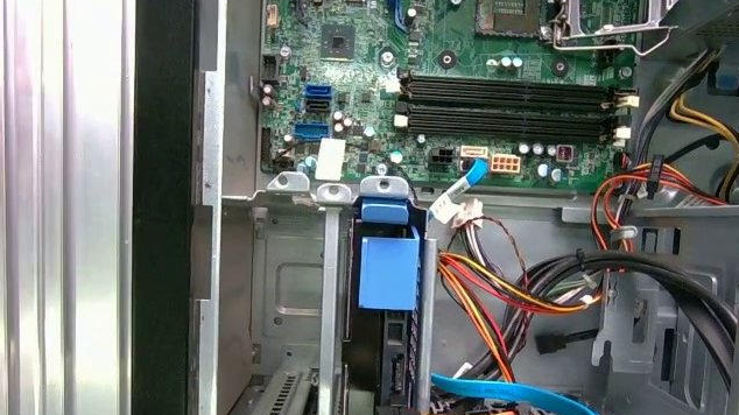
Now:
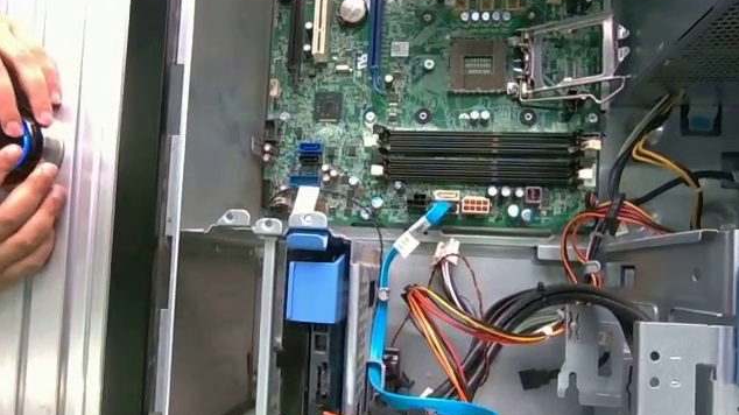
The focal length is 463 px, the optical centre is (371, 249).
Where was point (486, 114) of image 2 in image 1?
[518, 62]
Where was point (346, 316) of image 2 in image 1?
[421, 299]
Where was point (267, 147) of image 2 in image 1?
[267, 89]
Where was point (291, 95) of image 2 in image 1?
[293, 25]
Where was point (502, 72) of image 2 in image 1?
[536, 14]
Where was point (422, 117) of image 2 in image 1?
[446, 61]
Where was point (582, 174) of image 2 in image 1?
[619, 133]
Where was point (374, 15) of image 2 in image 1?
out of view
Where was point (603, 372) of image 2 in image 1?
[636, 339]
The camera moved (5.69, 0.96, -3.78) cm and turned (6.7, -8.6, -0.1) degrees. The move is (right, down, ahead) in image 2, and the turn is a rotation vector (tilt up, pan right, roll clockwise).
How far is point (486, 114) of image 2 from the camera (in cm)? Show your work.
Match in image 1: (518, 62)
Lens distortion: small
With the camera's turn undone = (518, 62) rotated by (-6.7, 8.6, 0.1) degrees = (591, 114)
Disparity in x = 591 − 486 = 105 px
Pixels from centre = 591 − 371 = 220 px
Depth = (focal length × move right − pixels from centre × move ahead) ÷ disparity = (463 × 5.69 − 220 × (-3.78)) ÷ 105 = (2634.47 − (-831.6)) ÷ 105 = 3466.07 ÷ 105 = 33.0 cm
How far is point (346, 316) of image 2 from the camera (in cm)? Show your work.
Match in image 1: (421, 299)
Lens distortion: small
With the camera's turn undone = (421, 299) rotated by (-6.7, 8.6, 0.1) degrees = (495, 357)
Disparity in x = 495 − 346 = 149 px
Pixels from centre = 495 − 371 = 124 px
Depth = (focal length × move right − pixels from centre × move ahead) ÷ disparity = (463 × 5.69 − 124 × (-3.78)) ÷ 149 = (2634.47 − (-468.72)) ÷ 149 = 3103.19 ÷ 149 = 20.8 cm
